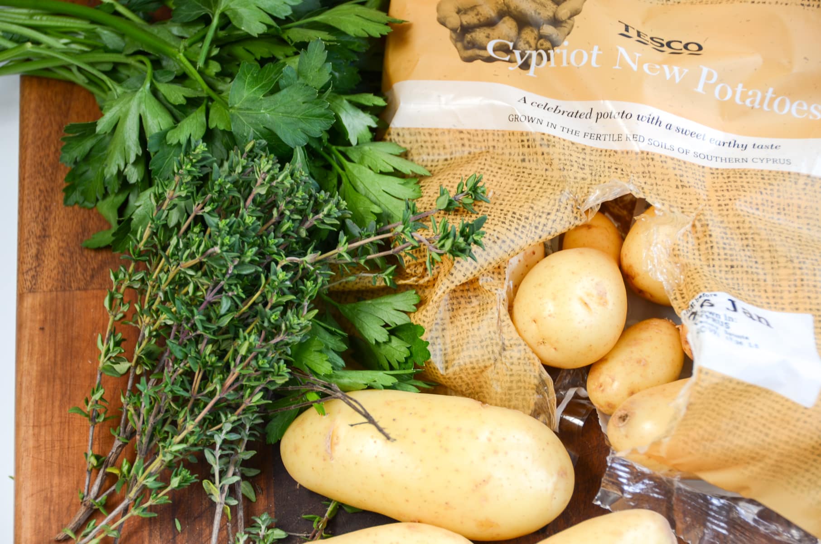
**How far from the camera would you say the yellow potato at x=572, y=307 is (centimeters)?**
36.8 centimeters

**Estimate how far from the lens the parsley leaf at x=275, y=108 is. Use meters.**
0.367 meters

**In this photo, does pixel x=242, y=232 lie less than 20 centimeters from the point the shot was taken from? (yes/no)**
no

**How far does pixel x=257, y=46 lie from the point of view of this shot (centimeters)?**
39.8 centimeters

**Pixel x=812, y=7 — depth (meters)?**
0.376 meters

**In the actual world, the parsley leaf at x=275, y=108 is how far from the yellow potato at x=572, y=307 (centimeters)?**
13.7 centimeters

